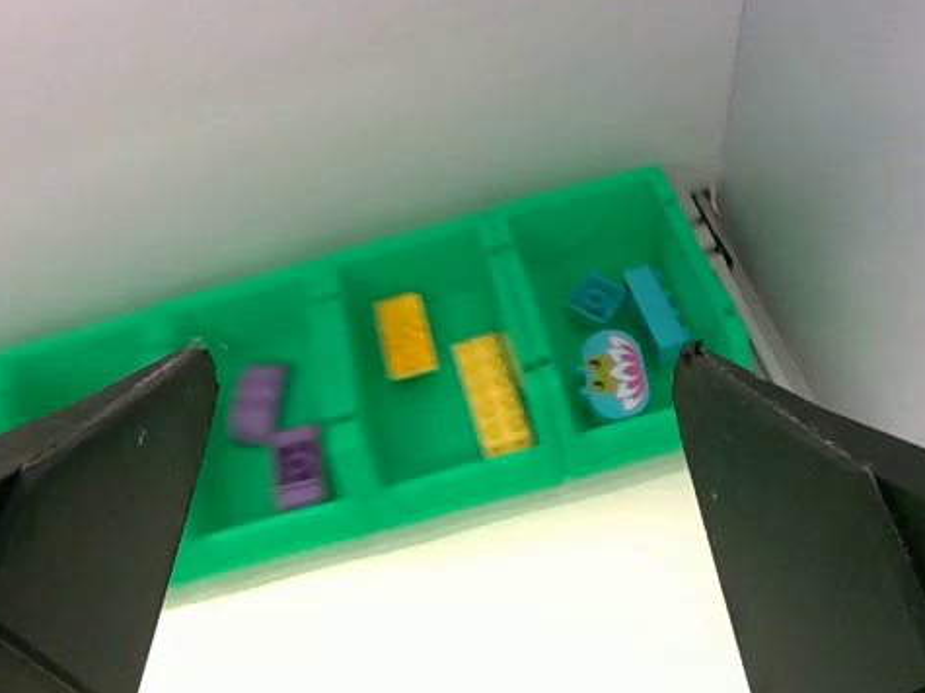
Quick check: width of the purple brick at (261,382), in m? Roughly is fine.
Maybe 0.04 m.
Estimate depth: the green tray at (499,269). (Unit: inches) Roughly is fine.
Its depth is about 19 in.
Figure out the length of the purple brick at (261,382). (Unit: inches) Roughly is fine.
It's 2 in long.
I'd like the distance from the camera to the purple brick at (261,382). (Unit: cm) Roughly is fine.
It's 55 cm away.
